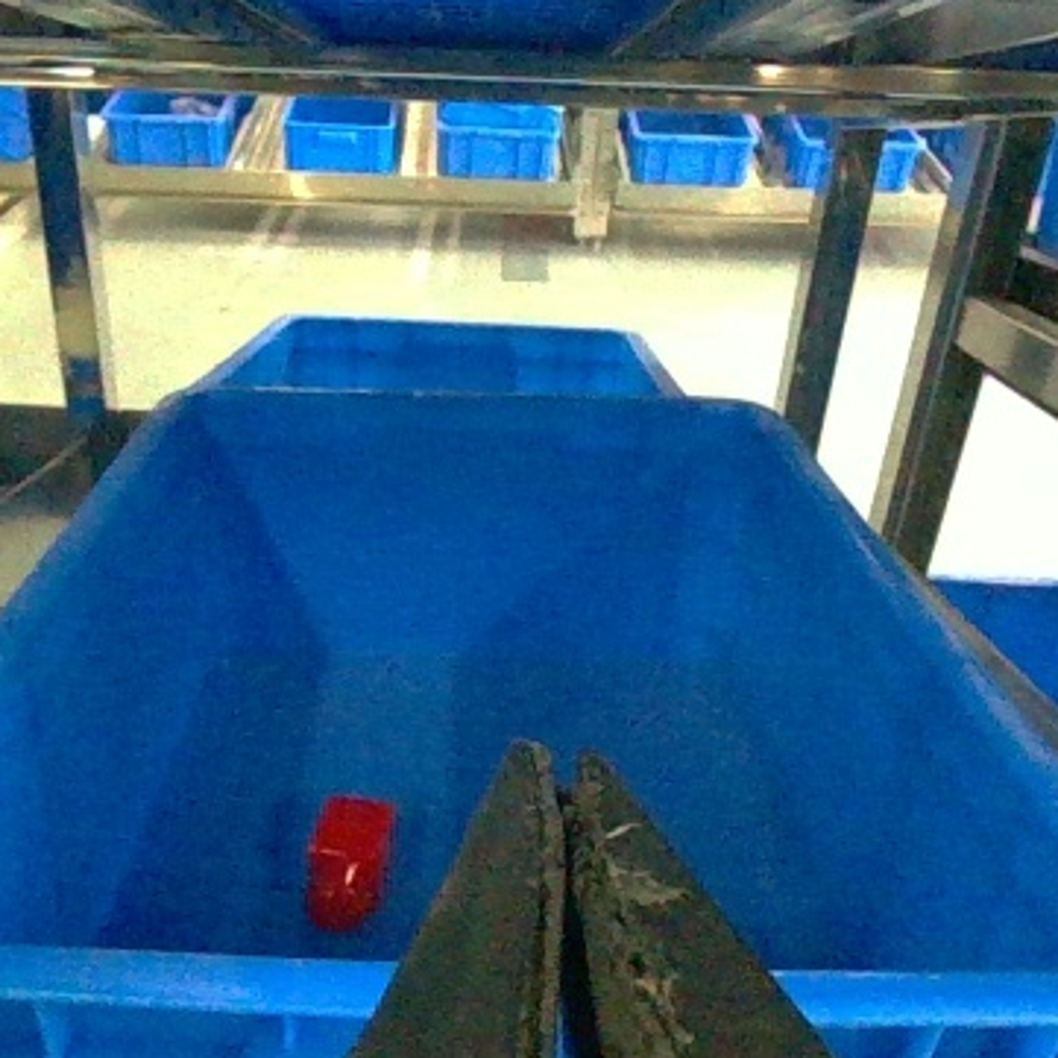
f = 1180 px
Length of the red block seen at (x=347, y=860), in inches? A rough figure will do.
About 2 in
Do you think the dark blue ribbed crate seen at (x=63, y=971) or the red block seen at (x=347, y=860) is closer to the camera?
The dark blue ribbed crate
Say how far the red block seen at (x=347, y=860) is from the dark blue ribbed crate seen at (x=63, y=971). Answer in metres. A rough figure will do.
About 0.23 m
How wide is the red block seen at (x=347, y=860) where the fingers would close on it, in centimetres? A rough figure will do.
About 3 cm
